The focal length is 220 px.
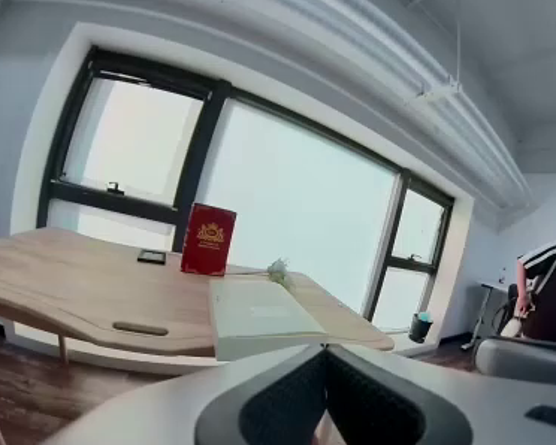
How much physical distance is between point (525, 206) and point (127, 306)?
385.8 centimetres

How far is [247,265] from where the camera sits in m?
1.601

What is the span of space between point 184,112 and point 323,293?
135.7cm

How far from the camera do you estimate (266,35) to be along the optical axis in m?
1.146

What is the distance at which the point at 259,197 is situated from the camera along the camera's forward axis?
1.586 metres

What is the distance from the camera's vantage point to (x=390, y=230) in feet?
6.106

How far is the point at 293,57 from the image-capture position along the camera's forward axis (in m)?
1.216

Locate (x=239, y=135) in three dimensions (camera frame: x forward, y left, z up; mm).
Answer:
(1508, 268, 590)

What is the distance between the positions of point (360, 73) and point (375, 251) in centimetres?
148.2

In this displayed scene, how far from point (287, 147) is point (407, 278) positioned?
1.795 m

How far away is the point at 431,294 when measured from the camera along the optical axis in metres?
2.128

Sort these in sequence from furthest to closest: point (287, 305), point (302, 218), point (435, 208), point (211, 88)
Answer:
point (435, 208), point (302, 218), point (211, 88), point (287, 305)

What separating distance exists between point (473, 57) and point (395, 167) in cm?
153.1

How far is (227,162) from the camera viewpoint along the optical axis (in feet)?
4.932

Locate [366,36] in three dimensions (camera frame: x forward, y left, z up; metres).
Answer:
(0.926, -0.409, 0.978)

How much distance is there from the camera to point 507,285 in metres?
1.794

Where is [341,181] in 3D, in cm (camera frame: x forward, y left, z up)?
(176.8, -50.8, 34.1)

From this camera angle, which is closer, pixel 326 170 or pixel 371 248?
pixel 326 170

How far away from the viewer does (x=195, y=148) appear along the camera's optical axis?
4.380 ft

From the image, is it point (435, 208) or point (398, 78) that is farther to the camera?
point (435, 208)

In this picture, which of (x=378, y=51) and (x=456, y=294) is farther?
(x=456, y=294)

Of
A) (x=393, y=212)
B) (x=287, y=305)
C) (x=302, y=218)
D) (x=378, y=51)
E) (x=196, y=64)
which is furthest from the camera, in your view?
(x=393, y=212)

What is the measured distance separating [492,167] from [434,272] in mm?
1320
